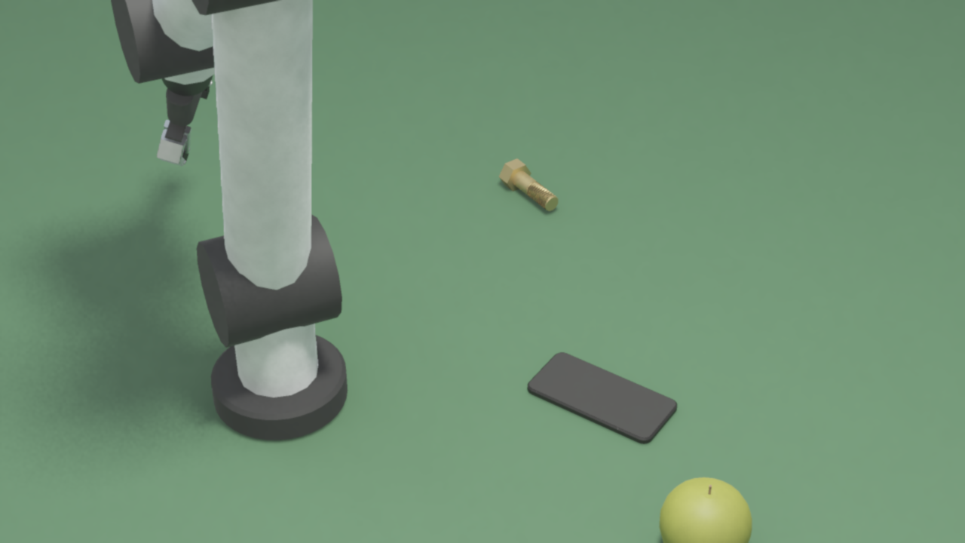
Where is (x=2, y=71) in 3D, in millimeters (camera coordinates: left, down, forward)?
(637, -266, 2077)

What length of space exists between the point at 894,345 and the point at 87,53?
1135 millimetres

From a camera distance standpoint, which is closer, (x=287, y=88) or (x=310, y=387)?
(x=287, y=88)

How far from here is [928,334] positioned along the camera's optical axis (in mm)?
1662

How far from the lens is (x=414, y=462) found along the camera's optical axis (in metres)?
1.51

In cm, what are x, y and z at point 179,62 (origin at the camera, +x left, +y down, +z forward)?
(26.9, -18.5, 138.8)

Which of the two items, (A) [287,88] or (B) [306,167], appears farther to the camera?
(B) [306,167]

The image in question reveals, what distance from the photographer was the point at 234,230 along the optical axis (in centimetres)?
139.4

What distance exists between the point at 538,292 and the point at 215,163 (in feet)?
1.51

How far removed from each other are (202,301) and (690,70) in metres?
0.76

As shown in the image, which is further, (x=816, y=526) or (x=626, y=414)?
(x=626, y=414)

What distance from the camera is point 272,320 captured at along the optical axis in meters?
1.46

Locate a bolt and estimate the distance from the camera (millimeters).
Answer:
(523, 182), 1841 millimeters

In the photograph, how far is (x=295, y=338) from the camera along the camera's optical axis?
1.50 meters

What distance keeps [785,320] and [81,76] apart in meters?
0.99

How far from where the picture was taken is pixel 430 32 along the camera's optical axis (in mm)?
2161

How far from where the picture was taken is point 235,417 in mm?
1526

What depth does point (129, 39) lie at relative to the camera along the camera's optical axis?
1.39 meters
